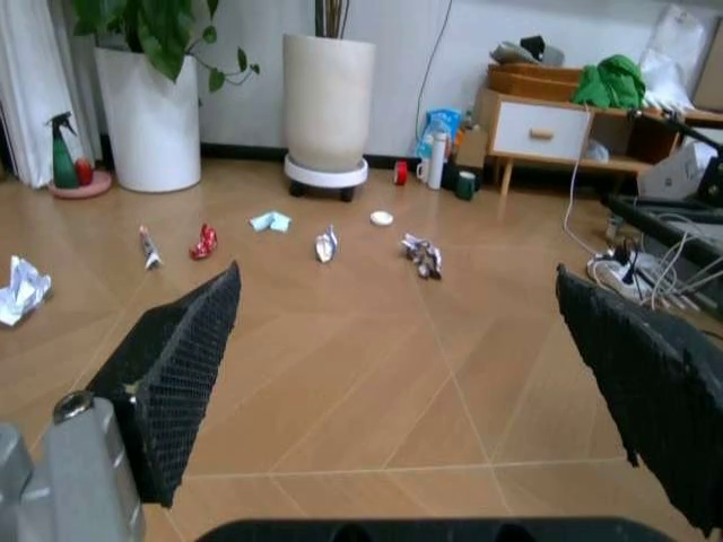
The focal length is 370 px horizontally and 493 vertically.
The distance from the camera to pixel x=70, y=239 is 118 cm.
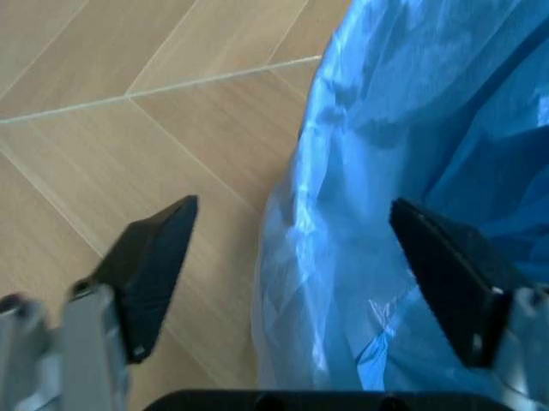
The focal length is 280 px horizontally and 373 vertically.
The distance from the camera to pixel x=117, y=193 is 36 cm.
